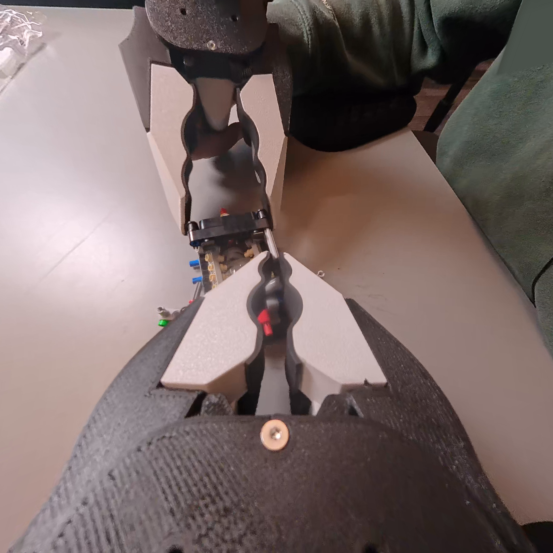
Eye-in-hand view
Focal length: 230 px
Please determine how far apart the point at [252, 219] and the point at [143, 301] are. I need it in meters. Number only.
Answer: 0.104
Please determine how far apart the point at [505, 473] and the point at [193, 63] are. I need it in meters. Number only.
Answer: 0.324
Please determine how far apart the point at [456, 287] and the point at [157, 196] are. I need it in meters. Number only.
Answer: 0.285
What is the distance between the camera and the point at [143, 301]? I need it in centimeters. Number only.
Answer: 17.6
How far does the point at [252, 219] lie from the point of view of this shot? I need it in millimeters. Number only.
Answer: 157
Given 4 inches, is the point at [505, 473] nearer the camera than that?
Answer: no
